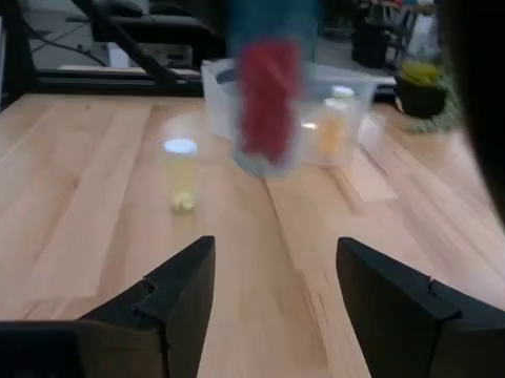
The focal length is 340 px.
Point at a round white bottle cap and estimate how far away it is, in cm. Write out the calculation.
Pixel: (177, 146)
Endpoints: (164, 144), (196, 148)
Size in the image = √((196 - 164)² + (148 - 144)²) = 32 px
Actual size ≈ 2.6 cm
Distance = focal length × actual size / size in the image = 340 × 2.6 / 32 = 27.6 cm
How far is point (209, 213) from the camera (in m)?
0.308
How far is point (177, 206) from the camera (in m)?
0.306
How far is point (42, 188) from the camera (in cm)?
31.9
